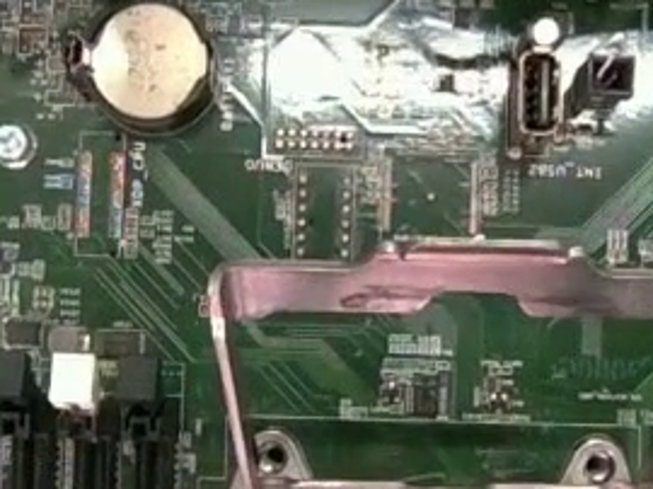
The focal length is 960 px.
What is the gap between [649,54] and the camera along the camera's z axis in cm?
17.0

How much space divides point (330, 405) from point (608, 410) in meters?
0.048

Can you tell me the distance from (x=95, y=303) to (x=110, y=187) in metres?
0.020

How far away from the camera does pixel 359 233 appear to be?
0.168 metres

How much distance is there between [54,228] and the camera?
170 millimetres

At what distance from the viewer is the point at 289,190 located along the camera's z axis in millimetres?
169

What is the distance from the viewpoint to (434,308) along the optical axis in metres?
0.166

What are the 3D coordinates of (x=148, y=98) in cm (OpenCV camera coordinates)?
(-3.0, -2.4, 16.7)

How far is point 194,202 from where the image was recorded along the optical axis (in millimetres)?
170

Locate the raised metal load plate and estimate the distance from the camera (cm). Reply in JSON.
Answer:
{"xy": [472, 349], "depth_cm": 16.4}

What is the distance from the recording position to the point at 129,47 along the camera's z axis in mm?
168

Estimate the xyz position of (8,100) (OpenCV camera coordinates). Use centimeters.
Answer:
(-5.5, -2.5, 17.3)

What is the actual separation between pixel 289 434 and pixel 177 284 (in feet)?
0.106

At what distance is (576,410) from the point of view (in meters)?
0.162

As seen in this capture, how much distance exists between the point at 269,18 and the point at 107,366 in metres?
0.067
